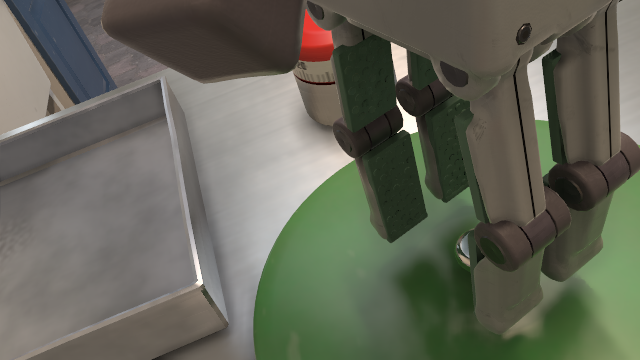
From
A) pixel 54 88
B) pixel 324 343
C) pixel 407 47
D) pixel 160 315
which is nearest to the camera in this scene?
pixel 407 47

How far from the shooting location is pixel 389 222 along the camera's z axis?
0.217 m

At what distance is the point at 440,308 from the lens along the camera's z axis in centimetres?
21.6

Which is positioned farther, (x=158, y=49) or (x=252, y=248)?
(x=252, y=248)

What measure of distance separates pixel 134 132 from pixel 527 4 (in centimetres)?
34.5

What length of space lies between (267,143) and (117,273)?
0.120 m

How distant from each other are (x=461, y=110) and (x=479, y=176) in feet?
0.258

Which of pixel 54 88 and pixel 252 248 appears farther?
pixel 54 88

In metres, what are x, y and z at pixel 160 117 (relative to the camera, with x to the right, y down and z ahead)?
(-0.116, -0.045, 0.402)

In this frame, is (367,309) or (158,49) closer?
(158,49)

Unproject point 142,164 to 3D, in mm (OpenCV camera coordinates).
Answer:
(-118, -10, 368)

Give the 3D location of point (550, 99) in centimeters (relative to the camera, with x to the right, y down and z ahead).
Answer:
(6.1, -2.1, 14.5)

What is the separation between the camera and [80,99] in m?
1.617

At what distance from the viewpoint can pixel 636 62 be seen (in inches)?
12.51

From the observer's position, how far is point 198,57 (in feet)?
0.289

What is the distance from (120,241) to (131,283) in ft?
0.119

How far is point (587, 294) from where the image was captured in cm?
20.4

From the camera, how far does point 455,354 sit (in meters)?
0.201

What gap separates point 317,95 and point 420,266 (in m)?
0.139

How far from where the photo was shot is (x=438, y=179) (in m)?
0.225

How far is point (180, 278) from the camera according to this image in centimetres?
28.4

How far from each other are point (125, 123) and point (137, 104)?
1.8cm

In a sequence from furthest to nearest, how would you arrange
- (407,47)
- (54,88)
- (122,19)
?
(54,88) > (407,47) > (122,19)
